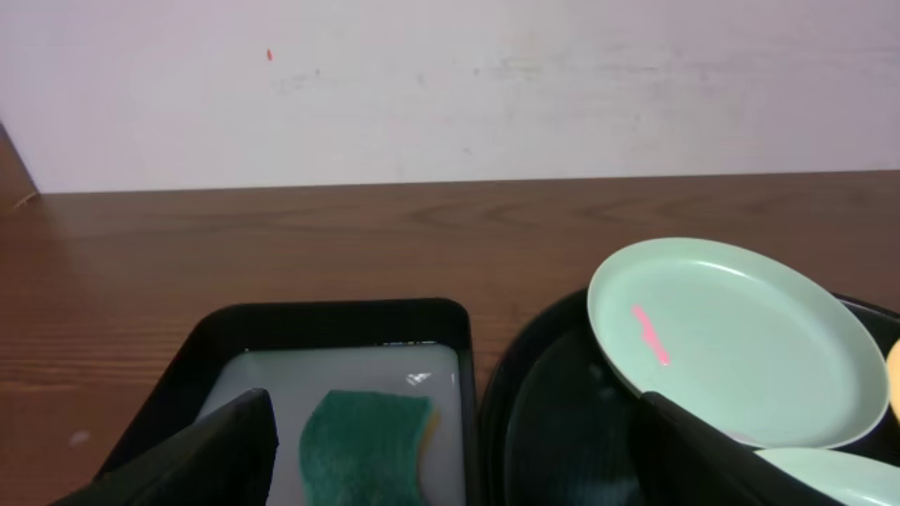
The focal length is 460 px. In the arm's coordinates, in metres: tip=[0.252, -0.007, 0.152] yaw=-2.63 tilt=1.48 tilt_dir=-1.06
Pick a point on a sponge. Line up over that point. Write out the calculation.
Sponge: pixel (367, 443)
Going straight down, the gripper lands: below the picture
Offset right in the picture ≈ -0.046 m
Offset up in the picture ≈ 0.088 m
Picture right, in the arm's axes = (cos(yaw), sin(yaw)) = (cos(-2.63), sin(-2.63)) = (-0.872, -0.490)
Picture up, in the arm's axes = (-sin(yaw), cos(yaw)) = (0.490, -0.872)
Move = offset right × picture right + offset up × picture up = -0.046 × (-0.872, -0.490) + 0.088 × (0.490, -0.872) = (0.083, -0.054) m
New position = tip + move = (0.252, -0.007) + (0.083, -0.054) = (0.335, -0.061) m
Distance to move = √(0.083² + (-0.054)²) = 0.099 m
Lined up before moving (within 0.02 m)? 0.099 ≥ 0.02, so no
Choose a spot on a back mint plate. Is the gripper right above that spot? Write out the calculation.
Back mint plate: pixel (738, 338)
Going straight down, the gripper lands: below the picture
Offset right in the picture ≈ 0.202 m
Offset up in the picture ≈ 0.182 m
Picture right, in the arm's axes = (cos(yaw), sin(yaw)) = (cos(-2.63), sin(-2.63)) = (-0.872, -0.490)
Picture up, in the arm's axes = (-sin(yaw), cos(yaw)) = (0.490, -0.872)
Move = offset right × picture right + offset up × picture up = 0.202 × (-0.872, -0.490) + 0.182 × (0.490, -0.872) = (-0.087, -0.258) m
New position = tip + move = (0.252, -0.007) + (-0.087, -0.258) = (0.165, -0.265) m
Distance to move = √((-0.087)² + (-0.258)²) = 0.272 m
Lined up (within 0.02 m)? 0.272 ≥ 0.02, so no
